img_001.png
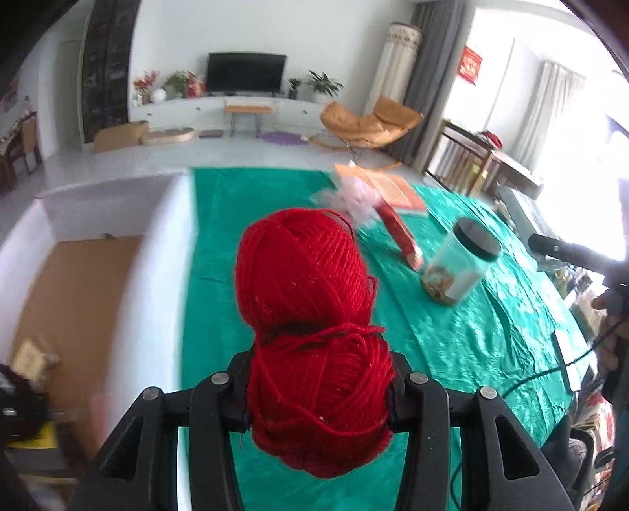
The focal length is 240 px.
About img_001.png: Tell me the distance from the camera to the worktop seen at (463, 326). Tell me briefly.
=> Estimated at 298 mm.
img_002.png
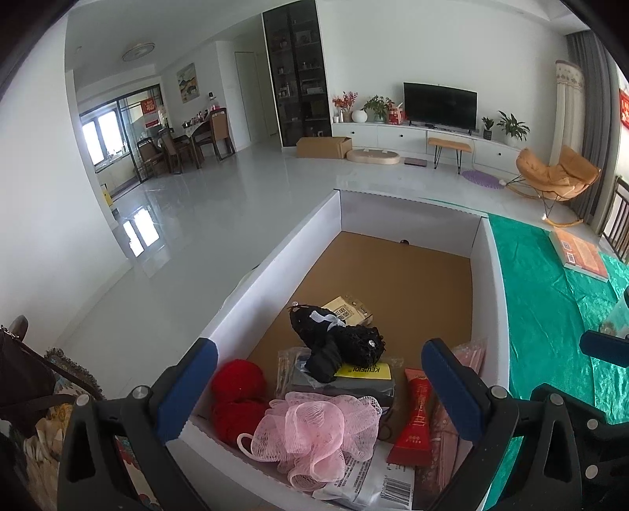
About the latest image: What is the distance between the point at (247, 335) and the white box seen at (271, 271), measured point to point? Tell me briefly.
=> Around 83 mm, point to point.
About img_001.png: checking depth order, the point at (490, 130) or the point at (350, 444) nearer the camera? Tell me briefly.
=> Going with the point at (350, 444).
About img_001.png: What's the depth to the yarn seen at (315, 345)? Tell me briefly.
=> About 86 mm.
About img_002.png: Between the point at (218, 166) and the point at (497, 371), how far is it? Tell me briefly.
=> Just about 3991 mm.
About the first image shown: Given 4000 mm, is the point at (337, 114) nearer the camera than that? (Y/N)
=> Y
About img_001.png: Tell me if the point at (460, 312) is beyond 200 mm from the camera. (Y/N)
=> Y
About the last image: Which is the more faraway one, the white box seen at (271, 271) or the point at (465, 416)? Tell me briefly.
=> The white box seen at (271, 271) is the farther one.
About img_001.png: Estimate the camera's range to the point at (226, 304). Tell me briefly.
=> Looks like 261 mm.
